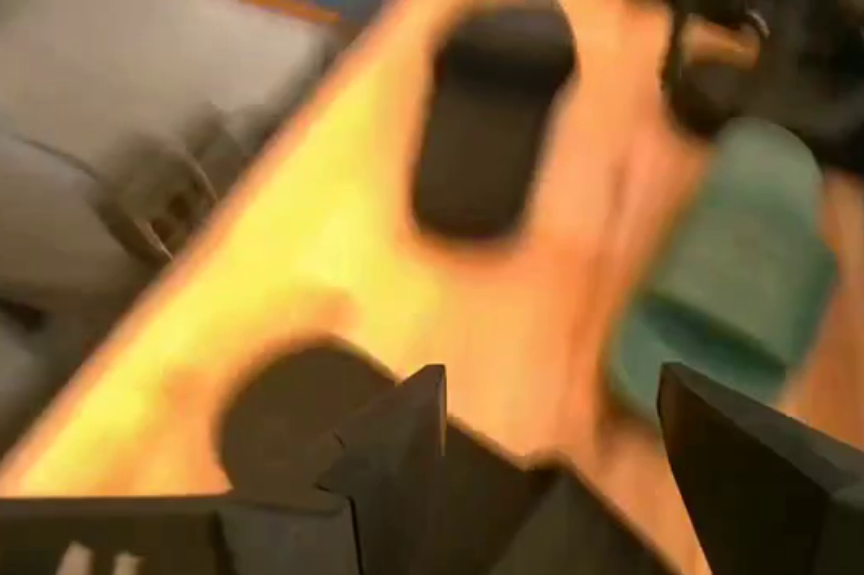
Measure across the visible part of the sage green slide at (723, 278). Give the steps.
True size ≈ 9.3 cm
Endpoints: (664, 247), (816, 327)
Size in pixels = √((816 - 664)² + (327 - 247)²) = 172 px
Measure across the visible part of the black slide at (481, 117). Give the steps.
True size ≈ 8.6 cm
Endpoints: (430, 109), (545, 129)
Size in pixels = √((545 - 430)² + (129 - 109)²) = 117 px
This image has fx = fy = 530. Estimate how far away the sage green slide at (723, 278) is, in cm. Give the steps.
Distance from the camera = focal length · true size / size in pixels = 530 · 9.3 / 172 = 28.7 cm
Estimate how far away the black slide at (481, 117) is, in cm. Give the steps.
Distance from the camera = focal length · true size / size in pixels = 530 · 8.6 / 117 = 39.0 cm
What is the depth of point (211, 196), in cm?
30.5
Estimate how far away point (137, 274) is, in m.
0.28
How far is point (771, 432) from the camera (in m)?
0.07
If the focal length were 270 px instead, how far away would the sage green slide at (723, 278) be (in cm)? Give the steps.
Distance from the camera = focal length · true size / size in pixels = 270 · 9.3 / 172 = 14.6 cm
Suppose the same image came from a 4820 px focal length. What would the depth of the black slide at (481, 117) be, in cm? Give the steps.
Distance from the camera = focal length · true size / size in pixels = 4820 · 8.6 / 117 = 354.3 cm
